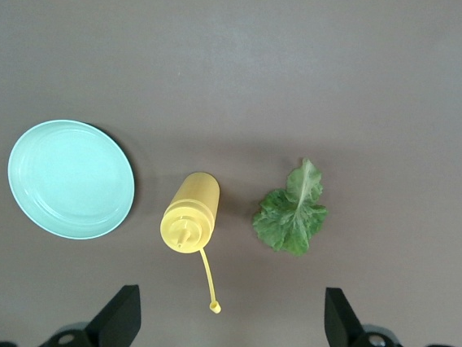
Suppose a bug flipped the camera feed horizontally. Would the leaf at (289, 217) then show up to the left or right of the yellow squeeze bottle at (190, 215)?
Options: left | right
left
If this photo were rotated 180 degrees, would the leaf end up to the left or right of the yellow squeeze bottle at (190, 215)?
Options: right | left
left
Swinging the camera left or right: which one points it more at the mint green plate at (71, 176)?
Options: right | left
left
